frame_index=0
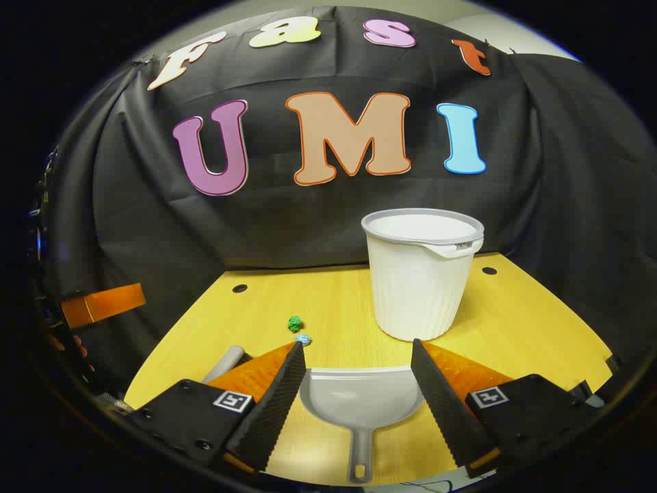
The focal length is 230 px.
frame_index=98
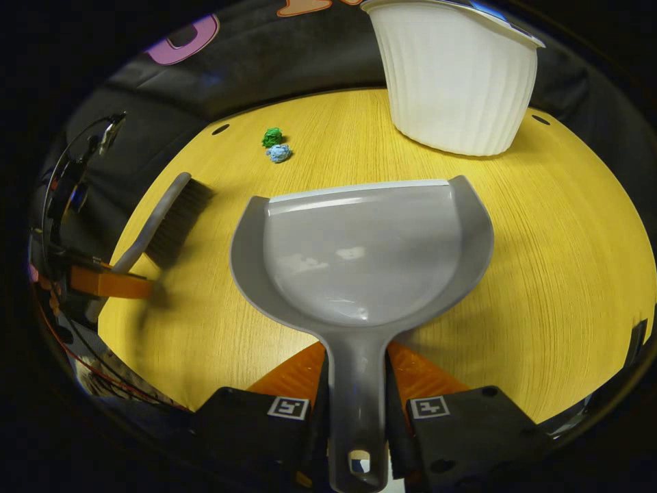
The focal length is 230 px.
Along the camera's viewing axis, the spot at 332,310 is 0.159 m out.
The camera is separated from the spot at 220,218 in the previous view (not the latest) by 0.636 m.
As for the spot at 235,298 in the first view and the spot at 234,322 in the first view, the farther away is the spot at 235,298 in the first view.
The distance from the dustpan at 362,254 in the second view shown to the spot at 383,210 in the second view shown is 0.050 m.
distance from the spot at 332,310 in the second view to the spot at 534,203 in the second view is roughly 0.242 m
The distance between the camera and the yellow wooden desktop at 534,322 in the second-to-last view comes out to 0.301 m.
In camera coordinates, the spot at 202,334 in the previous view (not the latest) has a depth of 0.446 m.
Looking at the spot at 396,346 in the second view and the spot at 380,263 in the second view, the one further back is the spot at 380,263 in the second view.
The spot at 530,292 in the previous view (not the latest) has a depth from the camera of 0.399 m.
